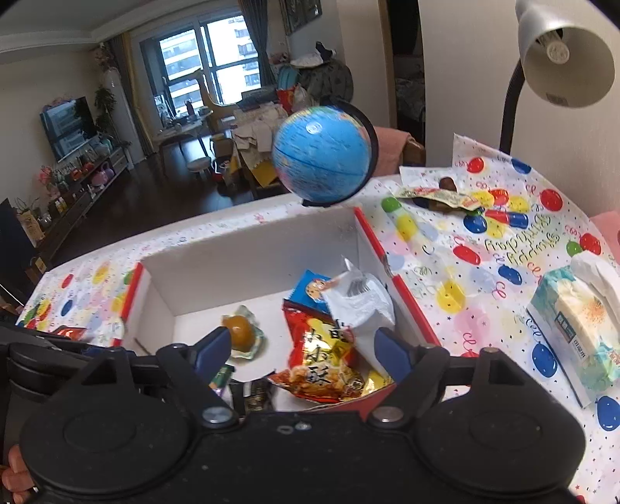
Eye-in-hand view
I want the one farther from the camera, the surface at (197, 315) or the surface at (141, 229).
The surface at (141, 229) is farther.

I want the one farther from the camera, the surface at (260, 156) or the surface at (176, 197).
The surface at (176, 197) is farther.

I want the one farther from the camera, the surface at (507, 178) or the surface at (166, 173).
The surface at (166, 173) is farther.

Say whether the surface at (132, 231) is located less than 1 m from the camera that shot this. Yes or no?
No

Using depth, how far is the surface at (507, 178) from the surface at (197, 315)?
It's about 0.59 m.

